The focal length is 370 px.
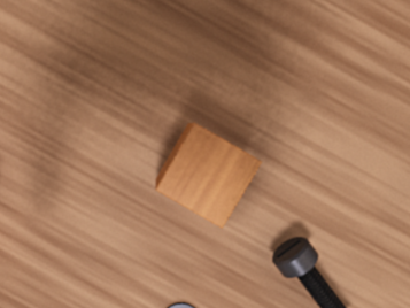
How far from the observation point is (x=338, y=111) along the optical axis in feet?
0.612

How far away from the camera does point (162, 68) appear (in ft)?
0.571

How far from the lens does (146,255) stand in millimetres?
180

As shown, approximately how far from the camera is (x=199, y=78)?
177 mm

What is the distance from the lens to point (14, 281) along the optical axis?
0.172m

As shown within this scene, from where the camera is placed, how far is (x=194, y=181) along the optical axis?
0.487ft

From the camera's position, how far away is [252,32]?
17.9 centimetres

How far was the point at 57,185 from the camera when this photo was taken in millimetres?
171

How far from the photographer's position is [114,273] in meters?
0.178
